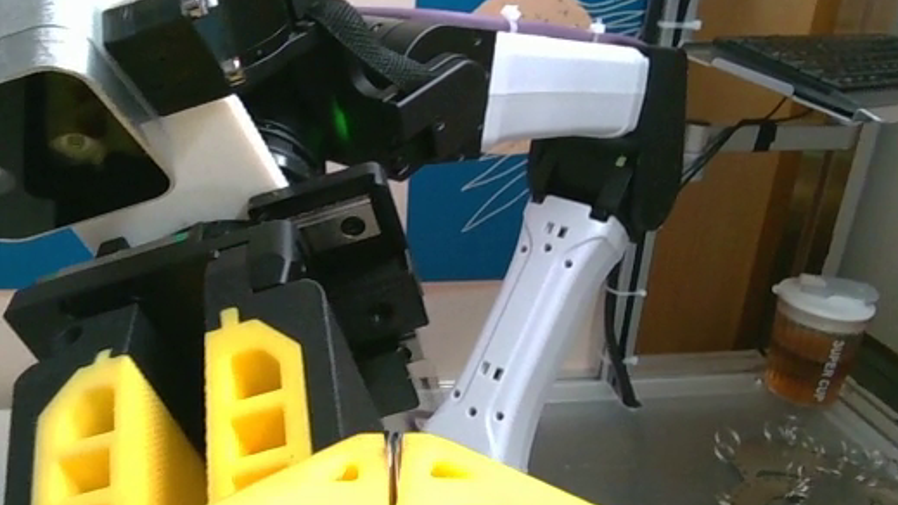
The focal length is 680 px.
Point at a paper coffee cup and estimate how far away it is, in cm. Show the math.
Position in the image: (821, 343)
Endpoints: (815, 403), (826, 277)
Apparent span = √((826 − 815)² + (403 − 277)²) = 126 px
True span ≈ 14.3 cm
Depth = focal length × true span / apparent span = 680 × 14.3 / 126 = 77.2 cm
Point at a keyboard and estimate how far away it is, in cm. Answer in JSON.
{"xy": [852, 63], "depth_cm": 60.7}
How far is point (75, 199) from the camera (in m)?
0.14
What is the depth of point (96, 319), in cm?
14.8
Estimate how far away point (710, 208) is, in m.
0.97
